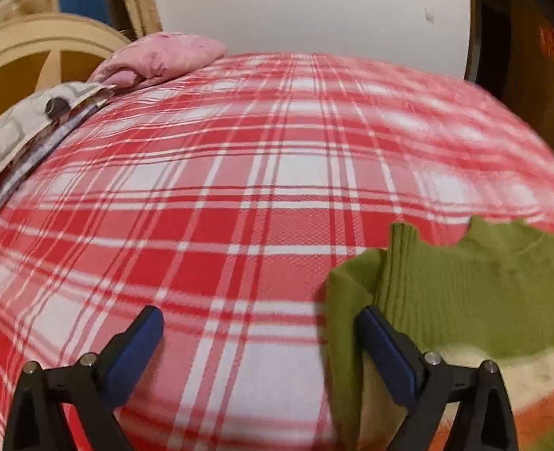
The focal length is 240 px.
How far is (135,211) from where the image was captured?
0.600 feet

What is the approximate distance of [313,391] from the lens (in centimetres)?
9.4

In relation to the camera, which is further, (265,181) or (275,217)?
(265,181)

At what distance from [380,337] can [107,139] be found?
0.421 metres

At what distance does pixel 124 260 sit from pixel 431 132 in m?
0.408

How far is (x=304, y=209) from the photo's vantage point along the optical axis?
17.6 centimetres

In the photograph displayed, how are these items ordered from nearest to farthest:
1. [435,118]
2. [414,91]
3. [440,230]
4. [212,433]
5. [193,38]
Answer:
1. [212,433]
2. [440,230]
3. [435,118]
4. [414,91]
5. [193,38]

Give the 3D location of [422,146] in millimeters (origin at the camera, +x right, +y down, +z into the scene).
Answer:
(186, -101, 254)

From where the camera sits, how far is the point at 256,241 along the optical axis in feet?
0.518

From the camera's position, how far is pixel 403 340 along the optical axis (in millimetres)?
79

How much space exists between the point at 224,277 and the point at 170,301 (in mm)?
36

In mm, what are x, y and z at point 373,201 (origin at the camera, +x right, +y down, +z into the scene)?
(77, -20, 182)

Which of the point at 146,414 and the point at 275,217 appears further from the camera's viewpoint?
the point at 275,217

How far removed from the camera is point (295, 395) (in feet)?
0.306

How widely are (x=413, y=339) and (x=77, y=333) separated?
0.200 metres

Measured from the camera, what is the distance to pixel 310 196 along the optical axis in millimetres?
185

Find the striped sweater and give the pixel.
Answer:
(475,297)

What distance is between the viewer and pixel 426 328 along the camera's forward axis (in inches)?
3.89
